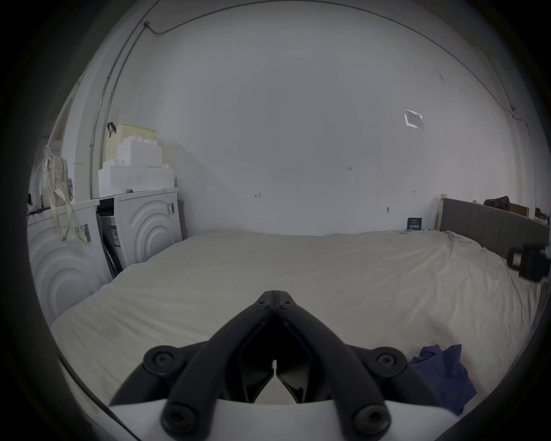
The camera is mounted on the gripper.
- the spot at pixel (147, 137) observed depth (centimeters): 88.2
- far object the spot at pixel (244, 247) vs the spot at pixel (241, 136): spot at pixel (241, 136)
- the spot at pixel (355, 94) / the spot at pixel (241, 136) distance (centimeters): 93.5
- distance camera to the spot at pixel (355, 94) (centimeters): 89.3
